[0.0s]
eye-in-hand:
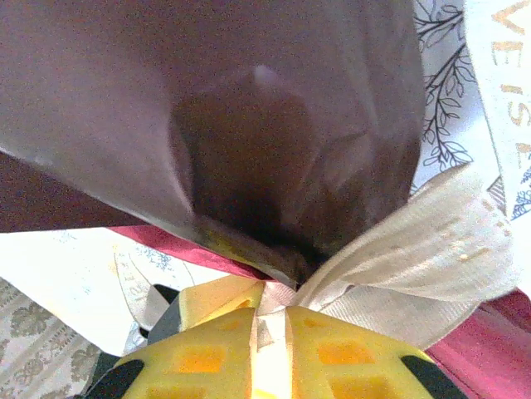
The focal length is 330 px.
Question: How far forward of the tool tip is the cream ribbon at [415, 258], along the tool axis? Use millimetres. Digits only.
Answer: 10

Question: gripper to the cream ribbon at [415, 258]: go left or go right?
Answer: right

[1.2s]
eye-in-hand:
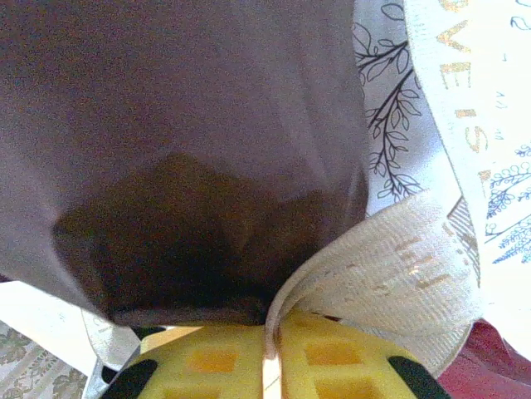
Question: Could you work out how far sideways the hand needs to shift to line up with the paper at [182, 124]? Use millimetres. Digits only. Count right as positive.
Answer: -22

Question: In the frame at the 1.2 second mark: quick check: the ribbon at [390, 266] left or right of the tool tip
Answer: right

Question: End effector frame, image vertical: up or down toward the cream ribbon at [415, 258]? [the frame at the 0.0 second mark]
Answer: up

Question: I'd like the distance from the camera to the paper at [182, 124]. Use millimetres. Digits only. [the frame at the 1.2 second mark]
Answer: 80

